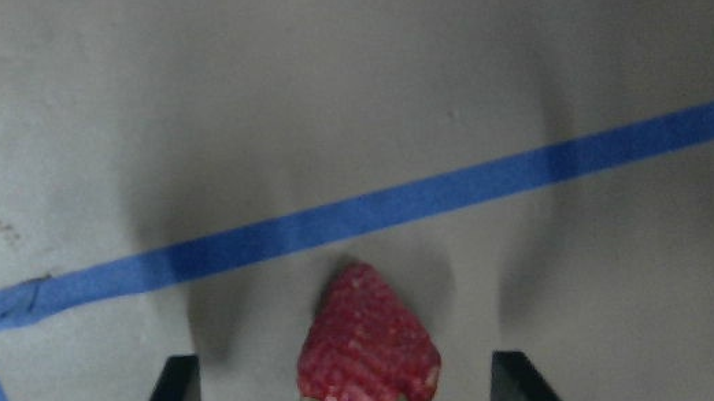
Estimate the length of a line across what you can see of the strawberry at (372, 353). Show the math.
Real span ≈ 2.9 cm
Edge pixels: (308, 338), (438, 369)
Span in pixels = √((438 - 308)² + (369 - 338)²) = 134 px
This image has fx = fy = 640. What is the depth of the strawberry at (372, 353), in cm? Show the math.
Distance from the camera = focal length · real span / span in pixels = 640 · 2.9 / 134 = 13.9 cm
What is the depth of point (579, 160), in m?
0.155
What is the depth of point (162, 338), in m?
0.155
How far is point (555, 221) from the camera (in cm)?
15.9
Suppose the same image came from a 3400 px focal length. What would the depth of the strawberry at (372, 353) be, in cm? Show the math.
Distance from the camera = focal length · real span / span in pixels = 3400 · 2.9 / 134 = 73.6 cm
